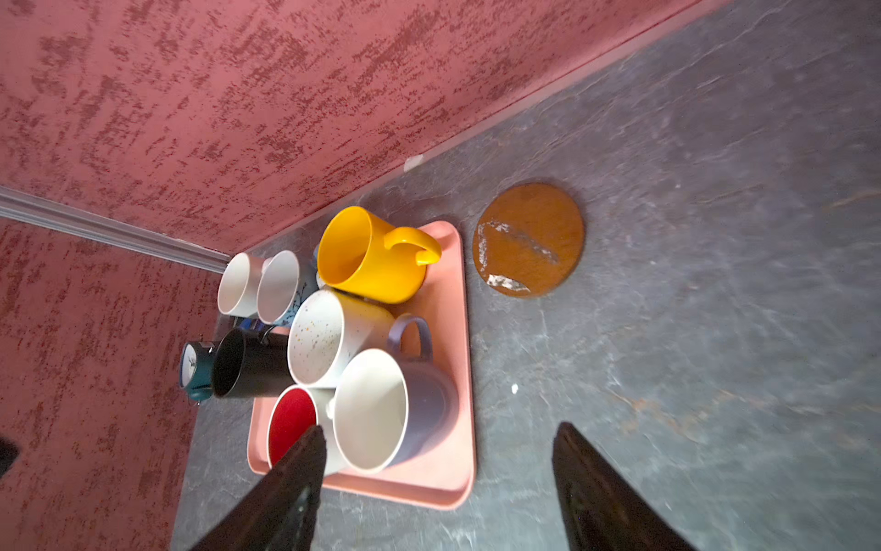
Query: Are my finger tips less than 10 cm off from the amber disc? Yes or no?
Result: No.
